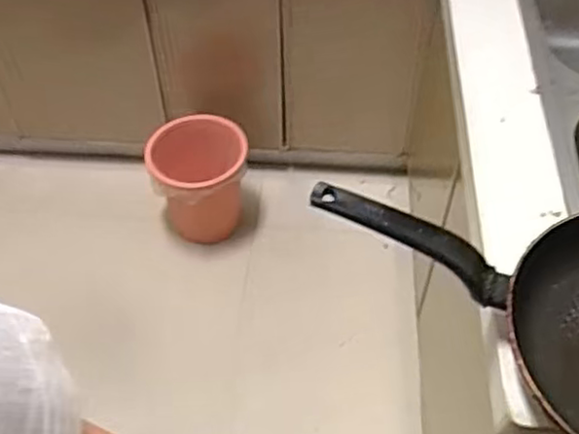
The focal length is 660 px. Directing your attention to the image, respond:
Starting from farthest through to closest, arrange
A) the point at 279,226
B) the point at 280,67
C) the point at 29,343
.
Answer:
1. the point at 279,226
2. the point at 280,67
3. the point at 29,343

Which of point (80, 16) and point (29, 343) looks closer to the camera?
point (29, 343)

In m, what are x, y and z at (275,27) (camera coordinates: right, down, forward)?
(-0.031, -0.437, 1.529)

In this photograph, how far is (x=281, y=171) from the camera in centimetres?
182.3

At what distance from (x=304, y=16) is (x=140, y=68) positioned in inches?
16.69

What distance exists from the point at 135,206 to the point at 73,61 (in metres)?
0.40

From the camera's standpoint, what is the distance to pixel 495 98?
31.61 inches

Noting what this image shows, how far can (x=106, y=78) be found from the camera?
1639mm

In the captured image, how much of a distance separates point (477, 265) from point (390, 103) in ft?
3.60

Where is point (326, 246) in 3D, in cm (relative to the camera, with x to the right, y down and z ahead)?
(9.7, 7.8, 174.0)

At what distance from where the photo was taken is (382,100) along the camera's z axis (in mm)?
1621

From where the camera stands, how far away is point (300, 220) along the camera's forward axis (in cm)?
176.7

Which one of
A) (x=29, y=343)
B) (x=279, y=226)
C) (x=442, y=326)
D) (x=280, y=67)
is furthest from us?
(x=279, y=226)

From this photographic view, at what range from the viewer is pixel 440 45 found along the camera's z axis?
1451 millimetres

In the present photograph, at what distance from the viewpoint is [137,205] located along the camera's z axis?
1.77 metres

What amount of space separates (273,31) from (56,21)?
1.641ft

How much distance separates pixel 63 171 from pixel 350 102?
2.705 ft

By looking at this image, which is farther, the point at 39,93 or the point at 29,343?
the point at 39,93

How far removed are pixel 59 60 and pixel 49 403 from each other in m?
1.47

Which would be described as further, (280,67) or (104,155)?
(104,155)

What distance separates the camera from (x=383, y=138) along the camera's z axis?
1.70m

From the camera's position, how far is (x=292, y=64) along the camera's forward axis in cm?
159.7

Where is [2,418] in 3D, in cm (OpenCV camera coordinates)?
(-11.3, 8.0, 26.2)
